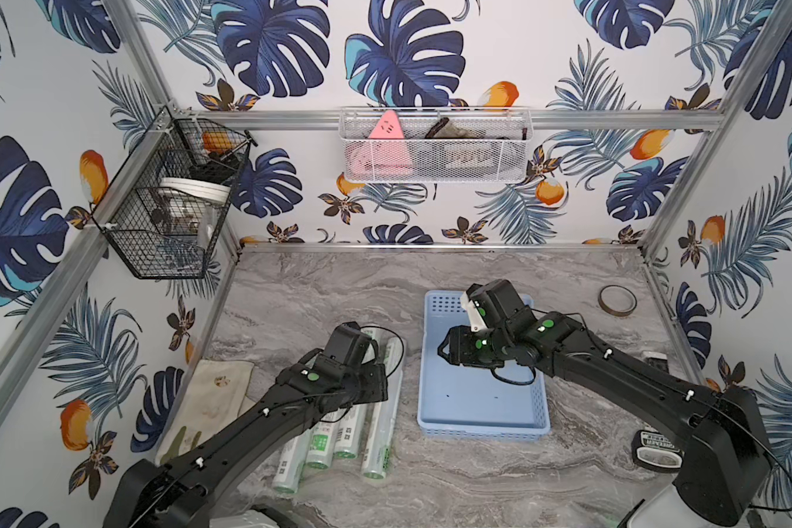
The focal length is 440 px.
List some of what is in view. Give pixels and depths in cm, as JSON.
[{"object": "pink triangular item", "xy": [388, 125], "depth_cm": 90.0}, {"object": "white bowl in basket", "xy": [208, 189], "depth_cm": 81.6}, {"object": "brown tape ring", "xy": [610, 309], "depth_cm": 110.2}, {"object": "beige work glove", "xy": [215, 388], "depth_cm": 96.6}, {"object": "brown brush in basket", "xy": [442, 129], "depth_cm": 92.3}]
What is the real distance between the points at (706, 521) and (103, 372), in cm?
92.2
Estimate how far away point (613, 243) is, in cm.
128.4
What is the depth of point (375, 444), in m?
0.852
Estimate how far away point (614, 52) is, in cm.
85.9
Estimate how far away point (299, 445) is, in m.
0.846
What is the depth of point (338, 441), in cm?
85.5
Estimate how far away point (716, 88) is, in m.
0.912
